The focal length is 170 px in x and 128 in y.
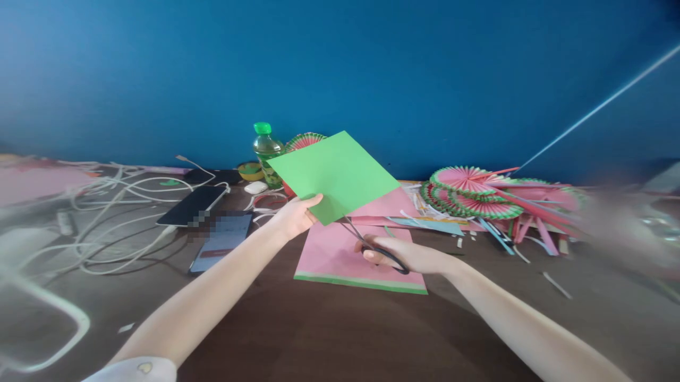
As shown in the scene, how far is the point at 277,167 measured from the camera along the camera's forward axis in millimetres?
288

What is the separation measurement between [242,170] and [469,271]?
510 mm

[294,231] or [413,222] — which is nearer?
[294,231]

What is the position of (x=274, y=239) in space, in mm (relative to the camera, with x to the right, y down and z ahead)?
(-83, 86, 235)

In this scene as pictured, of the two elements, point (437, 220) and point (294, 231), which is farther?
point (437, 220)

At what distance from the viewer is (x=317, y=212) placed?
289 mm

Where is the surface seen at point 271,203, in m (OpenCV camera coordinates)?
(-0.152, 0.036, 0.414)

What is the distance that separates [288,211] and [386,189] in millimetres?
173

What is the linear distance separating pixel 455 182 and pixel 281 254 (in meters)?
0.418

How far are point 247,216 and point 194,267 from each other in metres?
0.136

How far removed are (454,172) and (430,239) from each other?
237 mm

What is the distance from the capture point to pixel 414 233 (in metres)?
0.358

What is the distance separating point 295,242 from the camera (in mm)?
303

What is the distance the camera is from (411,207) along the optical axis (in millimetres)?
415

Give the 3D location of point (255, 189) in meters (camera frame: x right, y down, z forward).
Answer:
(-0.200, -0.012, 0.433)

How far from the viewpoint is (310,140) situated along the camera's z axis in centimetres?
39.6

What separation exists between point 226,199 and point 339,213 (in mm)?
306

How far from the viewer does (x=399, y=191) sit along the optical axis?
1.522 feet

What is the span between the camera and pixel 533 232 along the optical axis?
37.9cm

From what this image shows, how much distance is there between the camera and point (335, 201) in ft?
0.957
